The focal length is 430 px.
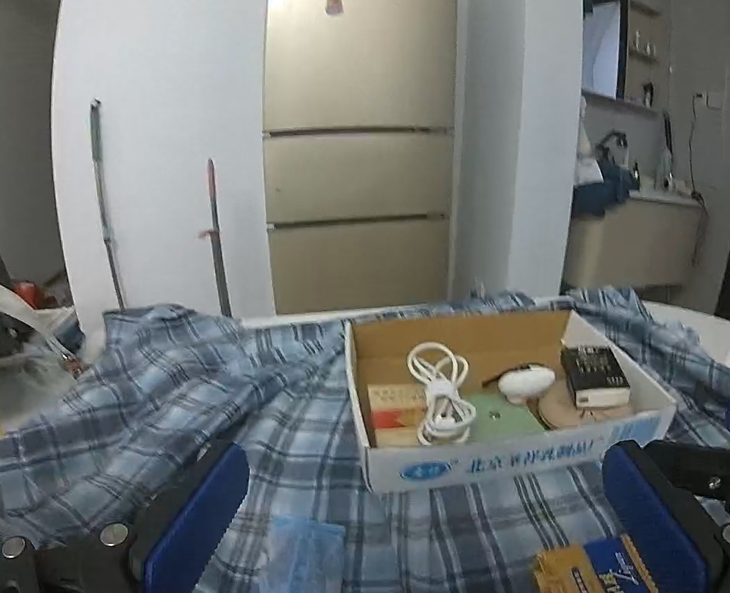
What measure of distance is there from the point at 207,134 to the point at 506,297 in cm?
133.6

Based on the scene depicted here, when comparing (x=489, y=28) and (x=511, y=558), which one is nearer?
(x=511, y=558)

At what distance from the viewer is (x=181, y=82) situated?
1352 mm

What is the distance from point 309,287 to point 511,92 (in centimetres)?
91.9

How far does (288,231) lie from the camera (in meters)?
1.142

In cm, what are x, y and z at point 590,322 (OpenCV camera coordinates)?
(25.7, 2.8, 43.8)

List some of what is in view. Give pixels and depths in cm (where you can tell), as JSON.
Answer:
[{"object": "blue tissue packet", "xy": [296, 590], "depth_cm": 15.8}, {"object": "white cable", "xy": [441, 389]}, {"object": "fridge", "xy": [358, 95], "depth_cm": 104.2}, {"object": "pack", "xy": [594, 587], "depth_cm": 15.2}, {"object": "blue plaid shirt", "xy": [165, 379], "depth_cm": 34.2}, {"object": "cardboard box", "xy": [511, 462], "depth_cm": 24.9}]

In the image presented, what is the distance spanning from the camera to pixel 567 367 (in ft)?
1.069

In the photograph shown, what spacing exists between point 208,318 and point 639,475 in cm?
46.6

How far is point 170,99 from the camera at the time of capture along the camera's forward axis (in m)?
1.368

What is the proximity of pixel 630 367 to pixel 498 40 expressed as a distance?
4.563ft

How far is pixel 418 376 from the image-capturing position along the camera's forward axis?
319 millimetres

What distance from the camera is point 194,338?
1.439 feet

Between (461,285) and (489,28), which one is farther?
(461,285)

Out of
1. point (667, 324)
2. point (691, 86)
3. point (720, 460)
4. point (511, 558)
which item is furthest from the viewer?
point (691, 86)

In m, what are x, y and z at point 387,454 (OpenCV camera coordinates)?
(0.011, 0.092, 0.237)

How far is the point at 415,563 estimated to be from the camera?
0.198 metres

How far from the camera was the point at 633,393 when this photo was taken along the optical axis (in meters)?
0.307
